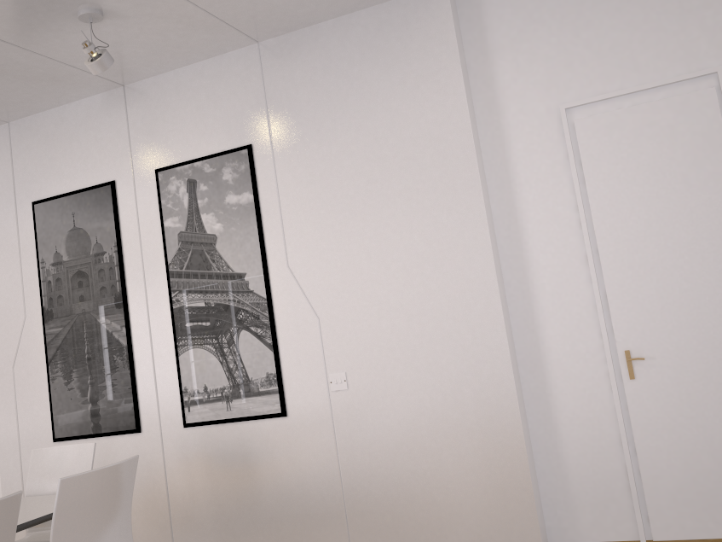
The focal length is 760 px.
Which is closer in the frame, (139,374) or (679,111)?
(679,111)

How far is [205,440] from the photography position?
5.06 metres

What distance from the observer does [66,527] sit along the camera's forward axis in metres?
3.10

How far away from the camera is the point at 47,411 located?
5584 mm

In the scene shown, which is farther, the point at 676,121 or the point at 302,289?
the point at 302,289

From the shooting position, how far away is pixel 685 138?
409 centimetres

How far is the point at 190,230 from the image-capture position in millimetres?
5126

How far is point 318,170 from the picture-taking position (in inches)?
188

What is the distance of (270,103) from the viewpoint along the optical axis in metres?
4.93

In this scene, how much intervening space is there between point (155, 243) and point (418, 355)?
2.04 meters

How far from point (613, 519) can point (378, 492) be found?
1.33 metres

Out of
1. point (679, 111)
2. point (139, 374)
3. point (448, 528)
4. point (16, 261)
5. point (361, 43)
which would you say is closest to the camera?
point (679, 111)

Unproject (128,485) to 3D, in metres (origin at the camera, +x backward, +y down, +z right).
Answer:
(-3.42, 0.95, -1.03)

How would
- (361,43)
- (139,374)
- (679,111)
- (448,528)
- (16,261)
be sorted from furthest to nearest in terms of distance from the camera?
(16,261), (139,374), (361,43), (448,528), (679,111)

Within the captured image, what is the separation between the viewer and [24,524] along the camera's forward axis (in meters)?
3.36

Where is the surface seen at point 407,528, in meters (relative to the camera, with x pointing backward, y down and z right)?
(-4.51, 1.51, 0.27)

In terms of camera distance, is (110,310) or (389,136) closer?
(389,136)

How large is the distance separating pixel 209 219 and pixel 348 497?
2.00 meters

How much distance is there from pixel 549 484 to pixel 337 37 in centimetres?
299

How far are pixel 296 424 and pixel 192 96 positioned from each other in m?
2.33

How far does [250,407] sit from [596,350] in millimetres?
2177

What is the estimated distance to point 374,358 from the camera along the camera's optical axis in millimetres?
4610

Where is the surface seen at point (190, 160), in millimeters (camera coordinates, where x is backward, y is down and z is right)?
(-5163, -761, -1170)
